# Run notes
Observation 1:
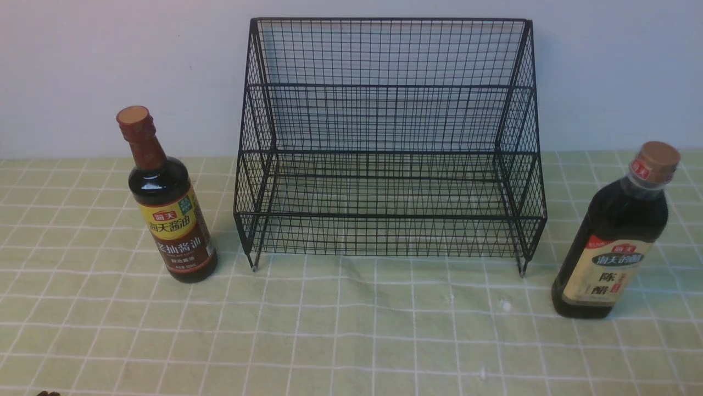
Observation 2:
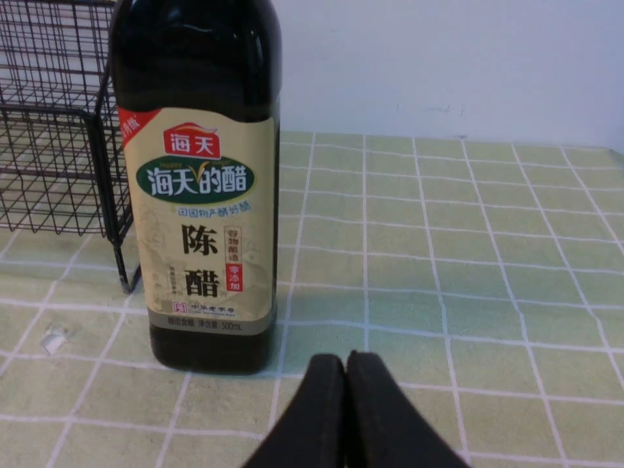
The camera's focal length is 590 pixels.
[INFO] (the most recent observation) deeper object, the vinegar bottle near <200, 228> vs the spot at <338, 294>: spot at <338, 294>
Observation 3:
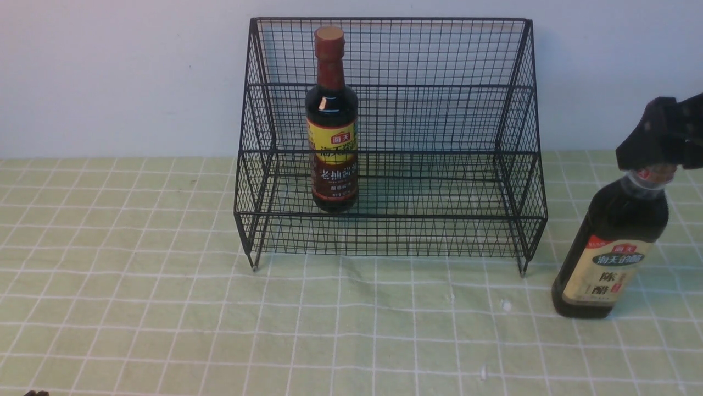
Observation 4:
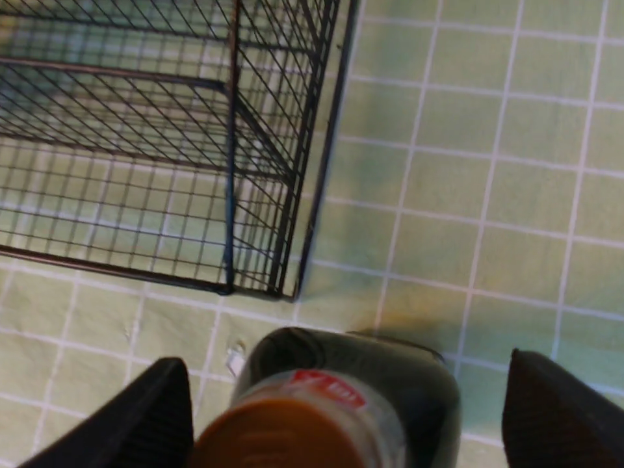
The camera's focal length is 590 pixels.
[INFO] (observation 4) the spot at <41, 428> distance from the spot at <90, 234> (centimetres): 12.2
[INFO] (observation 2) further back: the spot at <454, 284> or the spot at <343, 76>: spot at <343, 76>
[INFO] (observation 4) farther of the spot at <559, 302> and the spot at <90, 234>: spot at <90, 234>
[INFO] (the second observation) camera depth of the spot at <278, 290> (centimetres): 37.6
